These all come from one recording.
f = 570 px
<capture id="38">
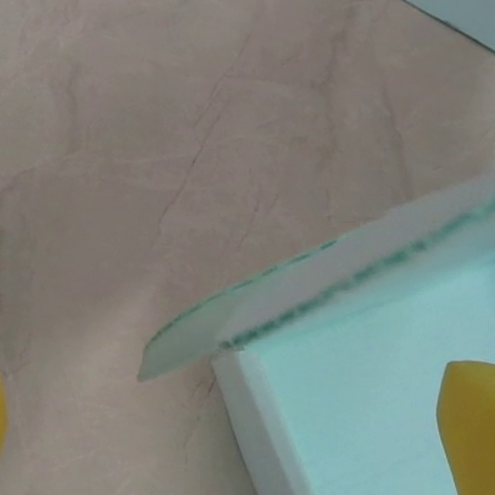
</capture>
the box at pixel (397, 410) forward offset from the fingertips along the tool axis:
8 cm
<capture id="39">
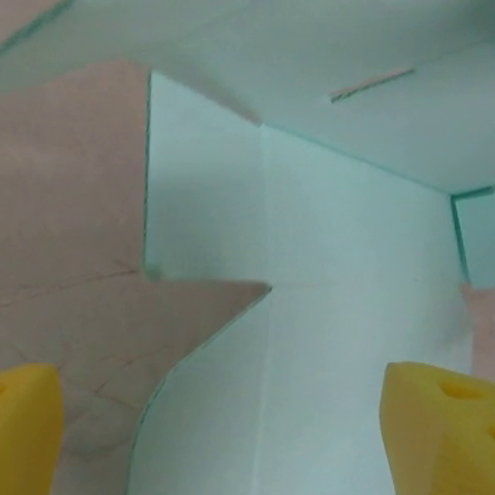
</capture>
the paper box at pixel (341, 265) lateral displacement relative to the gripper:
3 cm to the right
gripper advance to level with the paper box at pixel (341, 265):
6 cm
